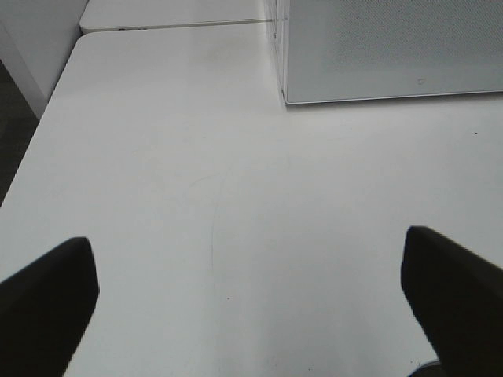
1. Sideways adjustment for the microwave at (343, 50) (millimeters)? Roughly is fine. Tell me briefly.
Roughly 116 mm to the right.
2. Up-down offset from the TCP line to the microwave, per the wrist camera (millimeters)? Roughly is fine. Answer in a sentence.
Shift 42 mm up to line up.
3. Compute the distance along the gripper's forward axis from the finger tips to the microwave. Report lengths in millimeters. Roughly is fine. Answer in a sentence.
I'd say 382 mm.
